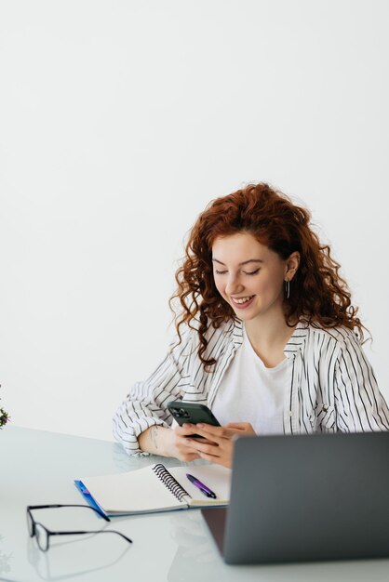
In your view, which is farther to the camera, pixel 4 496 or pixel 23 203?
pixel 23 203

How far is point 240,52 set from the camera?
12.3 ft

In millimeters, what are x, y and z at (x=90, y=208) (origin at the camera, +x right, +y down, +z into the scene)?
(-584, -464, 4234)

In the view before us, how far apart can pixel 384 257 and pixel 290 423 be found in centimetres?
158

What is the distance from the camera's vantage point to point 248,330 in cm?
226

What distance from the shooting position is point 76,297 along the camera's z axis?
4340mm

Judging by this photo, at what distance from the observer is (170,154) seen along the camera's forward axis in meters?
3.98

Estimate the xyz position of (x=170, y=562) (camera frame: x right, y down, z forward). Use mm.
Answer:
(-42, 478, 1321)

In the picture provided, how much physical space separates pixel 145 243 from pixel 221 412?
199 centimetres

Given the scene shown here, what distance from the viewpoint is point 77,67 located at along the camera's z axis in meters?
4.19

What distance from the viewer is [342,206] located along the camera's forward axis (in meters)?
3.53

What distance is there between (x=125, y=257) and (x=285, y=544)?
2.99 metres

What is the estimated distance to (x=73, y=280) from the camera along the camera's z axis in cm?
434

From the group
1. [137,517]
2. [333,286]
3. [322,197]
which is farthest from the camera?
[322,197]

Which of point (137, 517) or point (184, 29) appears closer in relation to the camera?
point (137, 517)

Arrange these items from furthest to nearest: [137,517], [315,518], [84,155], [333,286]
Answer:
1. [84,155]
2. [333,286]
3. [137,517]
4. [315,518]

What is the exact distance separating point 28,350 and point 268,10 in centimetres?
237

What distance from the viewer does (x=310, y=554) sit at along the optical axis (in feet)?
4.26

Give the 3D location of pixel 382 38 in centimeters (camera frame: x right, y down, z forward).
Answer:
(85, -114, 338)

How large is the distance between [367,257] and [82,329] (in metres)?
1.72

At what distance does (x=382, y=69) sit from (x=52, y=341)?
7.82 ft

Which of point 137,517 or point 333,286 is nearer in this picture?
point 137,517

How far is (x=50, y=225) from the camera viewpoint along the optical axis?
4371mm
